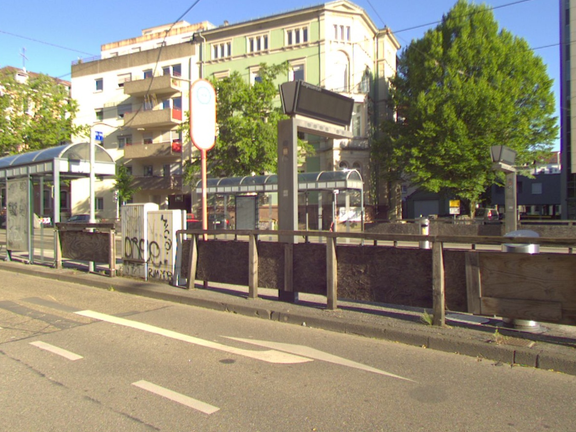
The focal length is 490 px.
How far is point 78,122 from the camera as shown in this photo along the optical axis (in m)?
45.8

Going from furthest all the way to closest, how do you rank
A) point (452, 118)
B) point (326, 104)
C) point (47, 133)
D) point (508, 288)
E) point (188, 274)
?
1. point (47, 133)
2. point (452, 118)
3. point (188, 274)
4. point (326, 104)
5. point (508, 288)

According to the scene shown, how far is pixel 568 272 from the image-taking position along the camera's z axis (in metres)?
4.96

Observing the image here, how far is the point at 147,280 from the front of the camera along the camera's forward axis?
9.01 meters

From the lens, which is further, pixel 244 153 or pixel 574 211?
pixel 574 211

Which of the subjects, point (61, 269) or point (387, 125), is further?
point (387, 125)

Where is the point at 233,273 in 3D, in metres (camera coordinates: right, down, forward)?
(-0.88, 0.90, 7.70)

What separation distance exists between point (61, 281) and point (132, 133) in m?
35.5

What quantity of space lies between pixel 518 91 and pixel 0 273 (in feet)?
93.2

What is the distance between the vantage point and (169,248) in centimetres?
864

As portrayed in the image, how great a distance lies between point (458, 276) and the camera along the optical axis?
18.3 feet

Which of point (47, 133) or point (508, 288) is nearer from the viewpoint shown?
point (508, 288)

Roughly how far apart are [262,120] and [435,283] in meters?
30.1

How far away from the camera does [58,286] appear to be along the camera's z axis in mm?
9625

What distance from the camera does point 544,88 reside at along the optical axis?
32.5m

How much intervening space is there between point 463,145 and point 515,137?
3015mm

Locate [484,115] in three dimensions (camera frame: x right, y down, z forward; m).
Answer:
(11.32, -5.64, 28.86)

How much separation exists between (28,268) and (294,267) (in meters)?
7.73

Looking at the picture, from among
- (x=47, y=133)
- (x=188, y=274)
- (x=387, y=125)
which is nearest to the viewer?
(x=188, y=274)

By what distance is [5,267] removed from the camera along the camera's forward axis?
11769 mm

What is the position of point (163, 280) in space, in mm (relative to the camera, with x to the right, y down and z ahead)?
(-2272, 1137, 8733)

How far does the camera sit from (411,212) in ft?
170

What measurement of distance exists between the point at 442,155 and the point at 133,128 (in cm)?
2618
